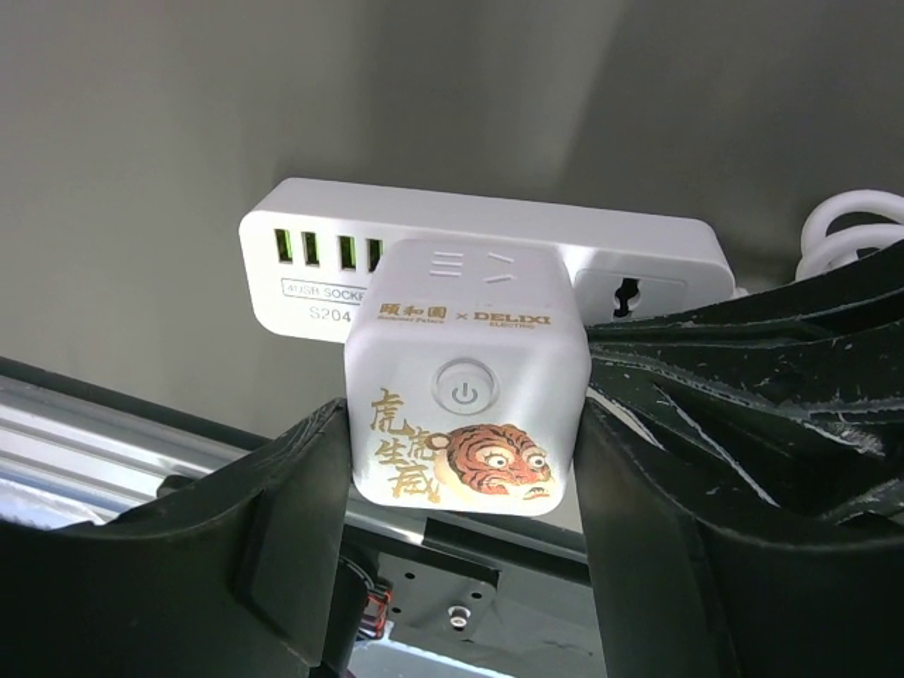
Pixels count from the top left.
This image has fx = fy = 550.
(1) How broad is the white tiger-printed cube plug @ [469, 353]?
Solution: 5.6 cm
(2) In three-dimensional space, how far apart are the white tiger-printed cube plug @ [469, 353] and the white power strip @ [315, 239]?
Solution: 8.4 cm
